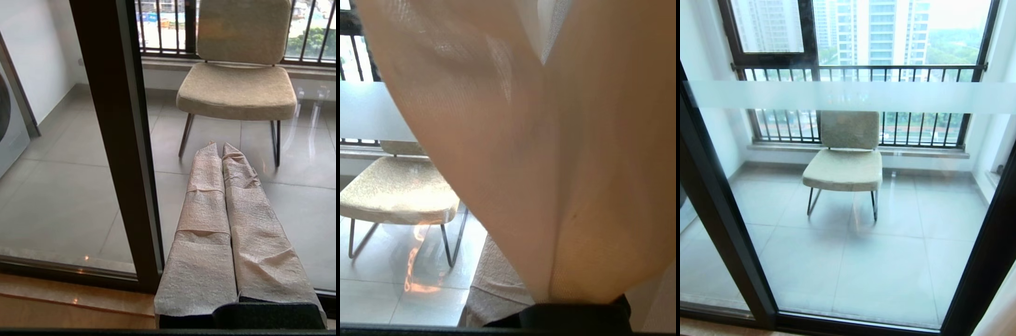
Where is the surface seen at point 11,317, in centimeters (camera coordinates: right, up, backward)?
(-56.4, -54.3, -111.9)

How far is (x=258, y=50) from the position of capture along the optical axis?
4.628 feet

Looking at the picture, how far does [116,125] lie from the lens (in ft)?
2.091

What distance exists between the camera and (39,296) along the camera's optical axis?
116.2 cm

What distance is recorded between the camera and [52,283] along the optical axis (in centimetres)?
119.8

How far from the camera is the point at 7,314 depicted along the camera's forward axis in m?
1.127

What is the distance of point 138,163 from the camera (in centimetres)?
69.6

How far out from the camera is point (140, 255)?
37.45 inches

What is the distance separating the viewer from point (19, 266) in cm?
121.5

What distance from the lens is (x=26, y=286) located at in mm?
1193
